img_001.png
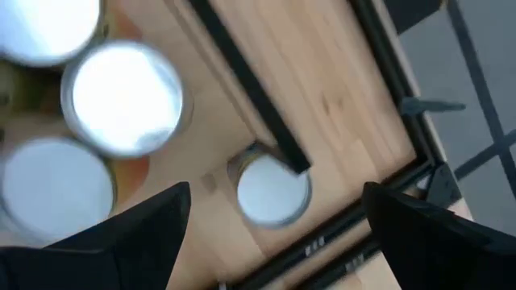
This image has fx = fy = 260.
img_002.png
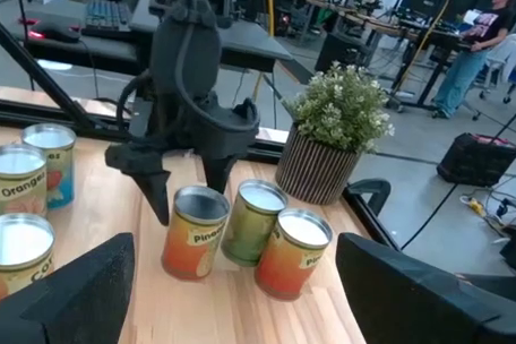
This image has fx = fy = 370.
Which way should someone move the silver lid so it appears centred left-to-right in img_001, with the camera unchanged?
right
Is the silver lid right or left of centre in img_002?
left
